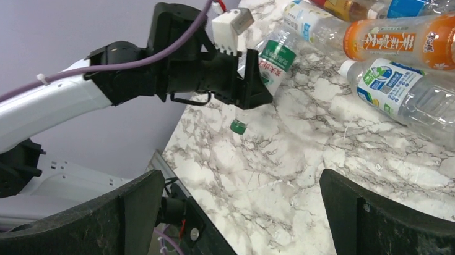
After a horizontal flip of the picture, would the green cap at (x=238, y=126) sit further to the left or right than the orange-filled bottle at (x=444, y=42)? Right.
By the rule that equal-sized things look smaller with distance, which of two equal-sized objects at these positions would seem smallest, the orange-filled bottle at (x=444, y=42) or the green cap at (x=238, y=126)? The green cap.
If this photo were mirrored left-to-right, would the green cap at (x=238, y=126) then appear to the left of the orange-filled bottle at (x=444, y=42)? No.
